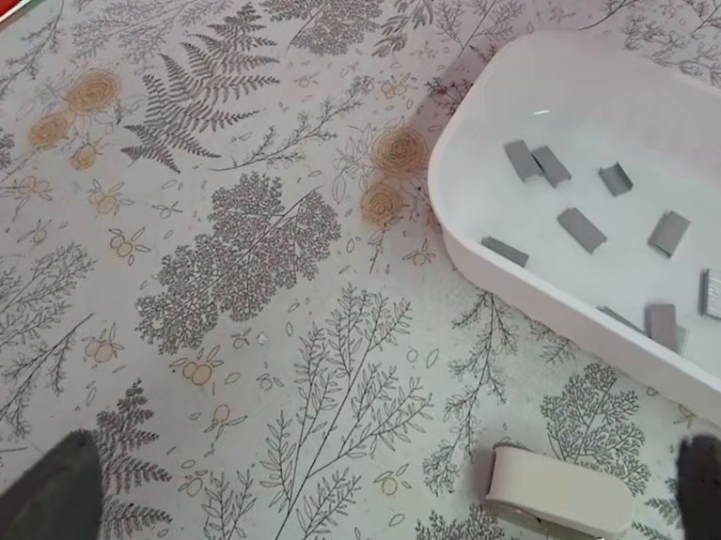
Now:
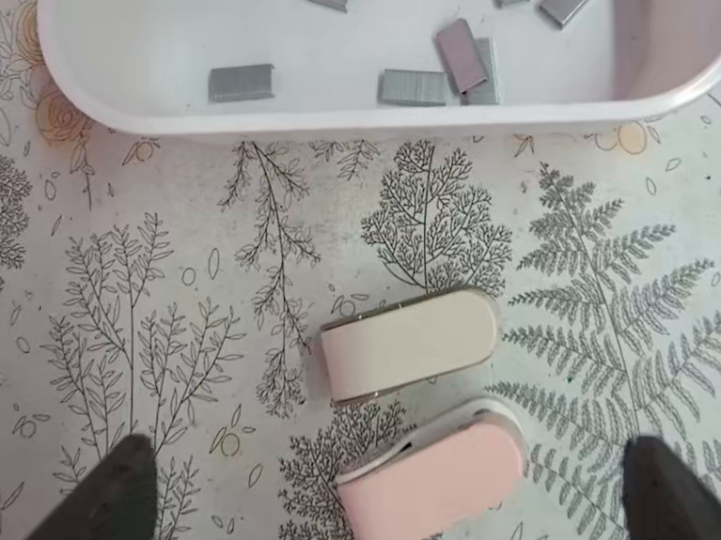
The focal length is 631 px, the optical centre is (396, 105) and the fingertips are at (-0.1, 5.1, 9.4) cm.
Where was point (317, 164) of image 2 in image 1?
[529, 338]
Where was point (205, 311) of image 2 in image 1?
[413, 385]
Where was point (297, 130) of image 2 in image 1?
[544, 295]
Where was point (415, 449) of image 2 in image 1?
out of view
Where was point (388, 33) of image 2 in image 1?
[615, 284]
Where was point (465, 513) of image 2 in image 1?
out of view
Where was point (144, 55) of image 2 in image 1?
[454, 201]
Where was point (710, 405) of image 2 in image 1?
out of view
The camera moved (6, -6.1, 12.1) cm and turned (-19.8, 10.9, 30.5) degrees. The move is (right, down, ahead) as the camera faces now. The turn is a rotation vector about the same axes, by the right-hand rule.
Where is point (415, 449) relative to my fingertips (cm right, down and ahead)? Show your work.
Same point in image 1: out of view, so can't triangulate
Depth ≈ 21.1 cm
Right of the camera ≈ 0.7 cm
Down from the camera ≈ 10.7 cm
From the fingertips = (right, down, depth) − fingertips = (0.7, 10.7, 21.1) − (-0.1, 5.1, 9.4) = (0.8, 5.6, 11.7) cm
Would the fingertips close on that exact spot? no
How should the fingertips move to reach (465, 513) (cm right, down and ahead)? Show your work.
Same point in image 1: out of view, so can't triangulate
Depth ≈ 19.7 cm
Right of the camera ≈ 2.2 cm
Down from the camera ≈ 11.9 cm
From the fingertips = (right, down, depth) − fingertips = (2.2, 11.9, 19.7) − (-0.1, 5.1, 9.4) = (2.3, 6.8, 10.3) cm
Would the fingertips close on that exact spot? no
